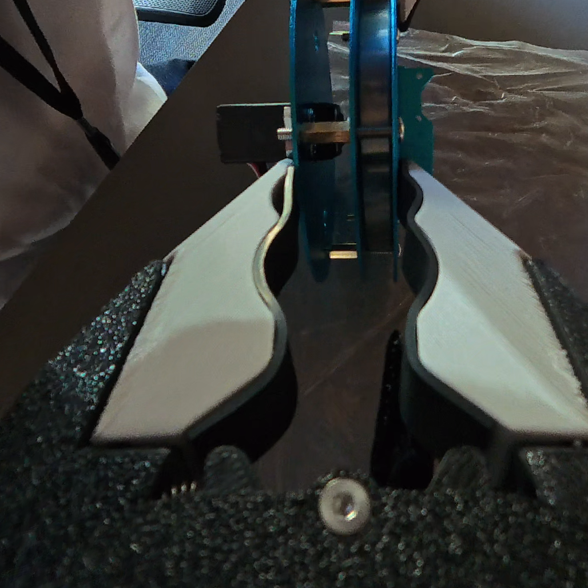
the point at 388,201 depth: 5 inches
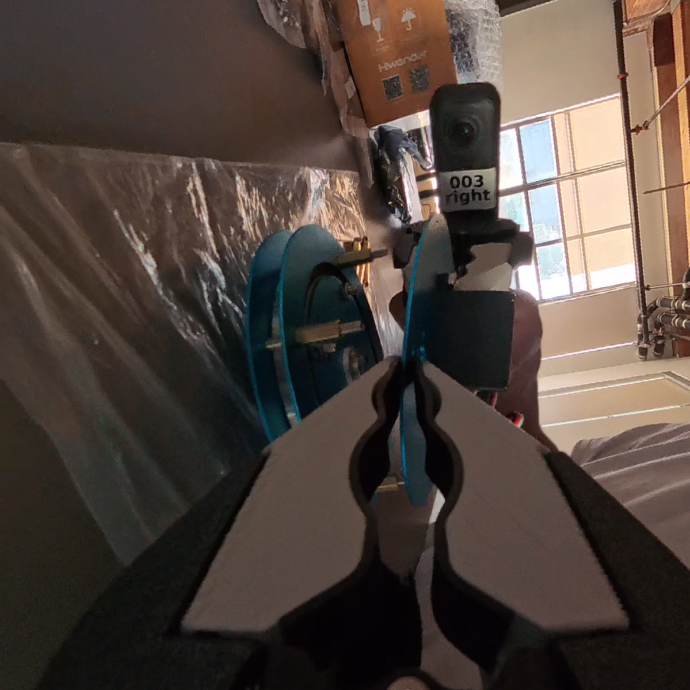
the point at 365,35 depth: 17 inches
